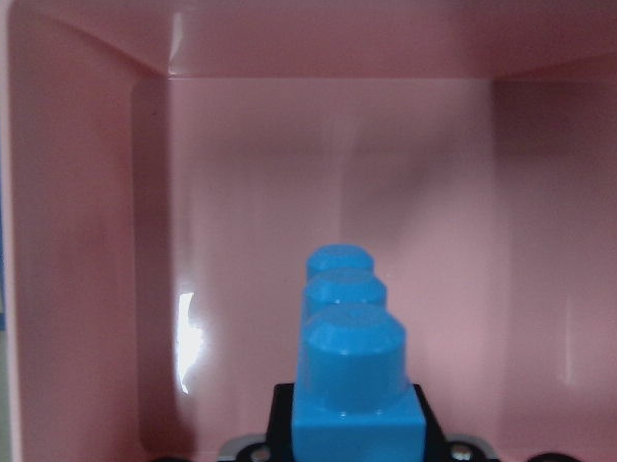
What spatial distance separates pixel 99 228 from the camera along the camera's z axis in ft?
0.784

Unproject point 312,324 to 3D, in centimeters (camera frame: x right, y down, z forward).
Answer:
(0.1, 2.7, 13.6)

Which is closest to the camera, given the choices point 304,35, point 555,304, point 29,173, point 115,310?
point 29,173

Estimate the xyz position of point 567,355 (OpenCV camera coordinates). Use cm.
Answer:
(15.5, 7.4, 27.9)

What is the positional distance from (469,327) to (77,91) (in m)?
0.241

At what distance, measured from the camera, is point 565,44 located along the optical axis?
225mm

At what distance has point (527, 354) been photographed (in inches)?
10.97

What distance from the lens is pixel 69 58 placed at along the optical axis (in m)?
0.211

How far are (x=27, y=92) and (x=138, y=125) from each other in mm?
88

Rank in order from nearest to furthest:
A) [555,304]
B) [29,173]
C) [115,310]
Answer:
[29,173], [115,310], [555,304]

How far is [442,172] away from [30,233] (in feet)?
0.679

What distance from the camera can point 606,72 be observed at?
0.262 m

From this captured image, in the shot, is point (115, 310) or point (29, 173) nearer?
point (29, 173)

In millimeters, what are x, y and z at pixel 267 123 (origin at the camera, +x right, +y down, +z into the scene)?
(-23, -61, 270)

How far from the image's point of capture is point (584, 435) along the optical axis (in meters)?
0.283

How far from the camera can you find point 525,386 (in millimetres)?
280

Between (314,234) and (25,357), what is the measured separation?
0.152m

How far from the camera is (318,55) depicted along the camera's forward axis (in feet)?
0.790

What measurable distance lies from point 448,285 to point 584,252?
3.22 inches

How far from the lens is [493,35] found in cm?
21.5

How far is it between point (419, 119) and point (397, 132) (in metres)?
0.014

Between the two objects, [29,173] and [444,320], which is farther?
[444,320]

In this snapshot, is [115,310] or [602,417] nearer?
[115,310]
